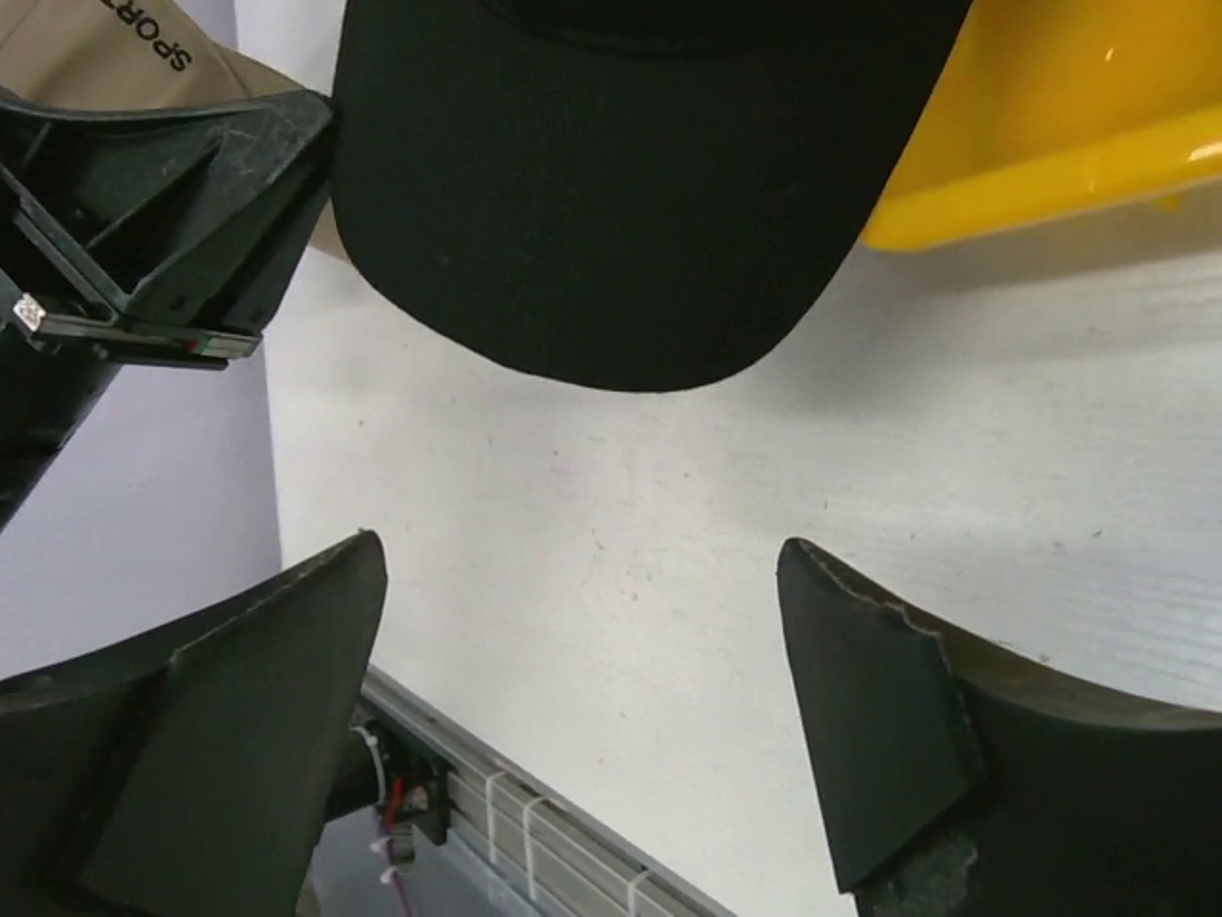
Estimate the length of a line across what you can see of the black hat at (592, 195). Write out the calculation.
Physical size ≈ 14.6 cm
Edges: (333, 195), (877, 195)
Apparent size = 877 - 333 = 544 px
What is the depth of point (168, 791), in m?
0.078
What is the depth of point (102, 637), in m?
0.762
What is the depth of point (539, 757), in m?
0.452
